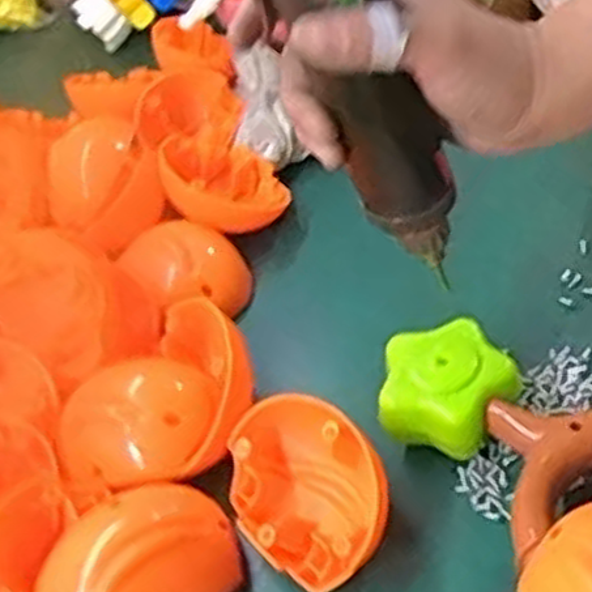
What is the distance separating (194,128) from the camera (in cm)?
69.8

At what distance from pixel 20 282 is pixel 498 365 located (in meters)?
0.25

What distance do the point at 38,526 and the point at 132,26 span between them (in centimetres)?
50.3

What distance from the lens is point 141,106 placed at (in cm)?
65.4

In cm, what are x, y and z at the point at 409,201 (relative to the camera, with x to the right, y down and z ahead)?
(4.8, -3.9, 38.5)

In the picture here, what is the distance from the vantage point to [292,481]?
470 millimetres

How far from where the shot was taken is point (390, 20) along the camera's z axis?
12.37 inches

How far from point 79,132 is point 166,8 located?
0.24m

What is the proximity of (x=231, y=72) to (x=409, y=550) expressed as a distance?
0.40 meters

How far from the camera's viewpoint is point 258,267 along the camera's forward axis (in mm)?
588

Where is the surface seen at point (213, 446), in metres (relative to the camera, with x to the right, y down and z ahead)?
(-0.038, 0.071, 0.469)

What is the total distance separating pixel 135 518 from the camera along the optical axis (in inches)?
17.10

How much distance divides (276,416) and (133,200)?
0.658 feet

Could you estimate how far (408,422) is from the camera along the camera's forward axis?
44.9cm

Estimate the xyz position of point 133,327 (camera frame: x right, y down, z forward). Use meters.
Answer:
(-0.085, 0.015, 0.519)

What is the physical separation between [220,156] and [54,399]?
20.7cm

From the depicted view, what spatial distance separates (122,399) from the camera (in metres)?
0.48

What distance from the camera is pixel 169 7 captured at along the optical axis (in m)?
0.81
